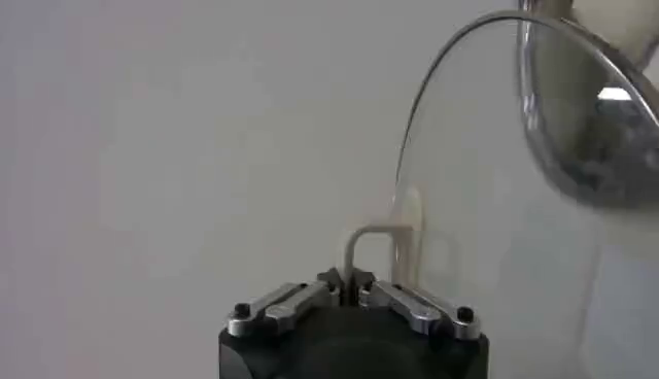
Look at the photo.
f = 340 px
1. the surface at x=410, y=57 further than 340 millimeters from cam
Yes
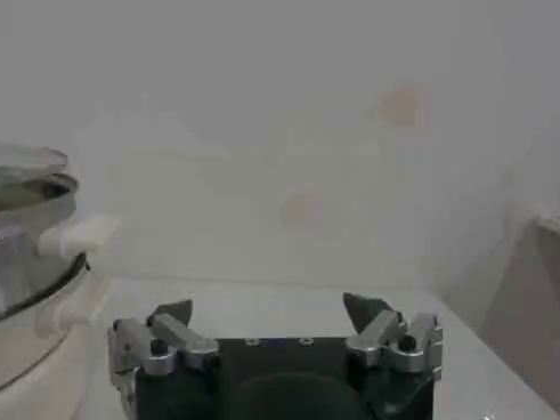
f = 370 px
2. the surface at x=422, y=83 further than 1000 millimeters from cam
No
